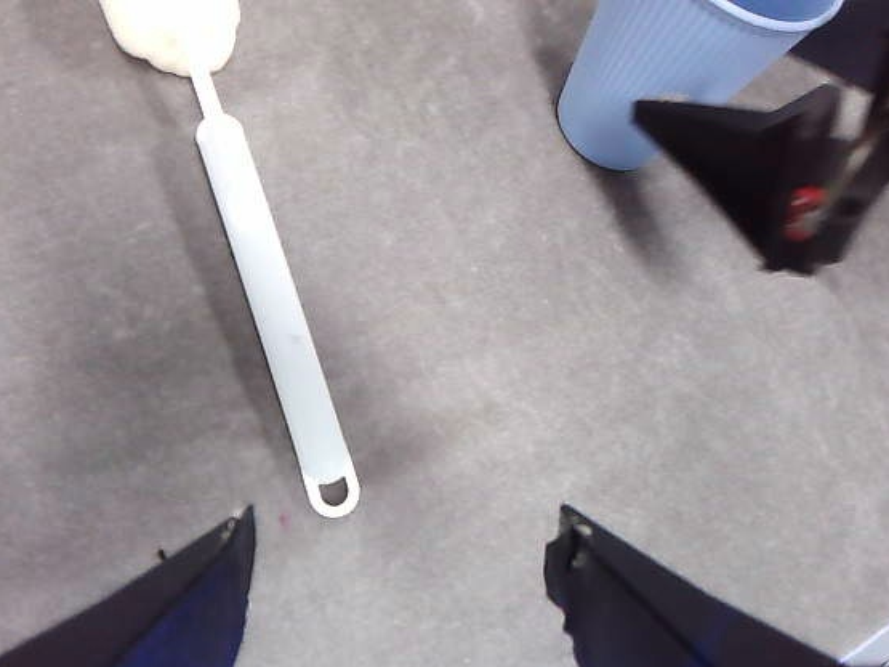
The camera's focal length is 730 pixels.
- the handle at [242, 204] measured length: 171 millimetres
